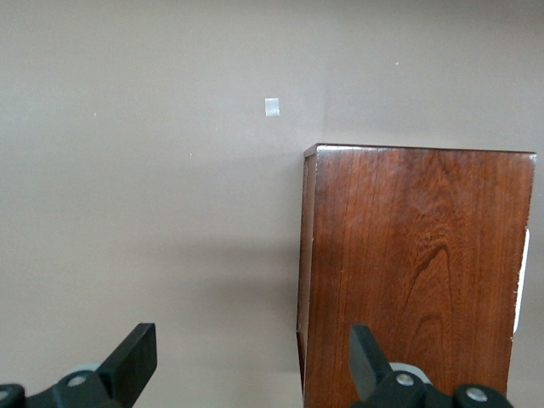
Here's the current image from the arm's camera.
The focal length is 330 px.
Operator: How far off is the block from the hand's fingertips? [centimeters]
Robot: approx 28.6 cm
